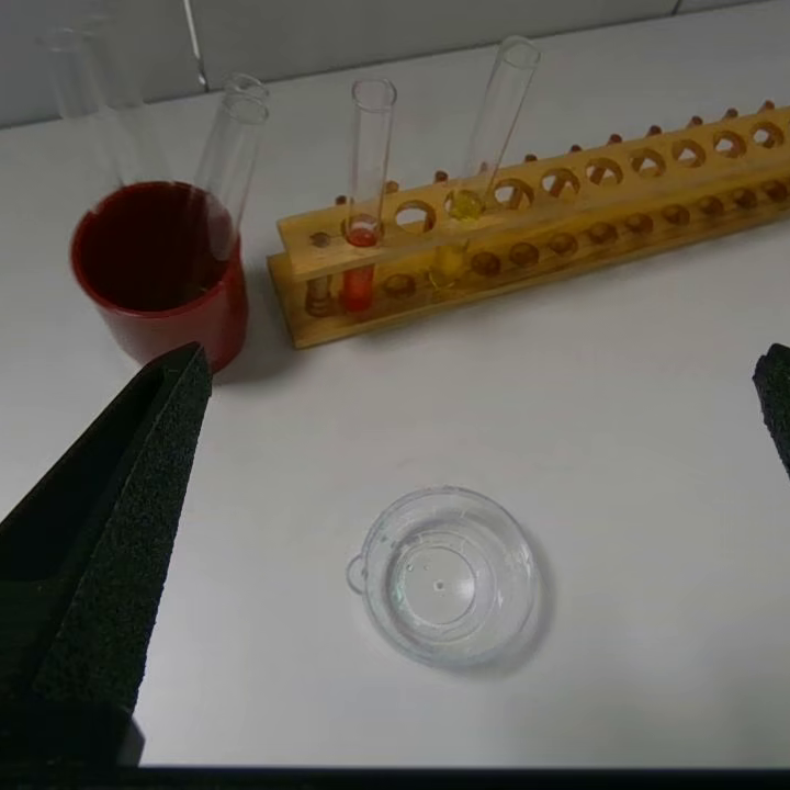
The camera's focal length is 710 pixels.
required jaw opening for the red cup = 6.8 cm
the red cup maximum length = 10.7 cm
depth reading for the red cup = 38.3 cm
